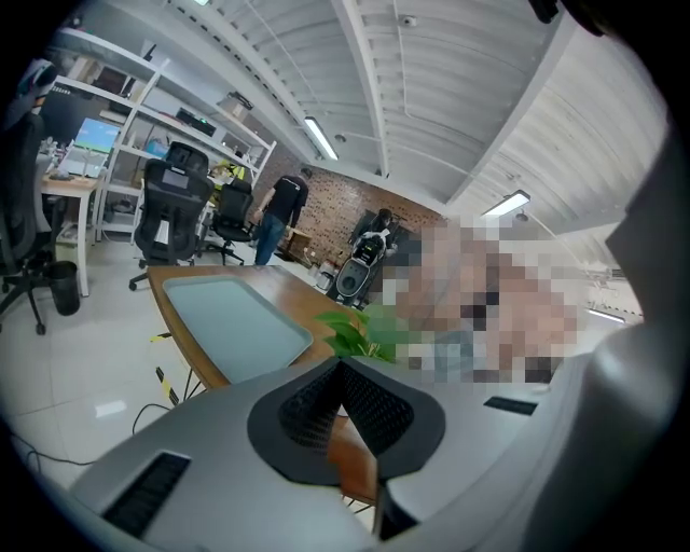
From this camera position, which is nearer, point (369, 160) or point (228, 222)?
point (228, 222)

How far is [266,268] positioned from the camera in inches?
27.80

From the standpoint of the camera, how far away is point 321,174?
12.651 ft

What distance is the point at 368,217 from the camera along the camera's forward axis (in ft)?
9.069

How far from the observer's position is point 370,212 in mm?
2771

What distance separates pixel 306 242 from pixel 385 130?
2865 mm

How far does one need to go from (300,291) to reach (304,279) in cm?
249.0

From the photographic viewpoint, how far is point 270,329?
1.224 feet

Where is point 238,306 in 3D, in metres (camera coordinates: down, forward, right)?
(0.095, 0.382, -0.271)

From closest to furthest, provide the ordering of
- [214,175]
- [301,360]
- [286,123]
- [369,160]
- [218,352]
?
1. [218,352]
2. [301,360]
3. [214,175]
4. [286,123]
5. [369,160]

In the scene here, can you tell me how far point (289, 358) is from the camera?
1.034ft

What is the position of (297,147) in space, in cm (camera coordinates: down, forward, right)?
(-290.9, 320.5, -104.7)

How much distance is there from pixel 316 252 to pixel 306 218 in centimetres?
93.8

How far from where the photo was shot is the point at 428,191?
312.9 cm

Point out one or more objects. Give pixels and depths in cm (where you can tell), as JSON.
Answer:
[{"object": "tray", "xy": [233, 318], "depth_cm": 33.3}, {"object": "plant", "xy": [357, 329]}]

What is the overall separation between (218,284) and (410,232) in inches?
109.70

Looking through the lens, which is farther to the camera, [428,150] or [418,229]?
[418,229]

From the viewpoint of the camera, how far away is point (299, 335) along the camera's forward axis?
0.408 m
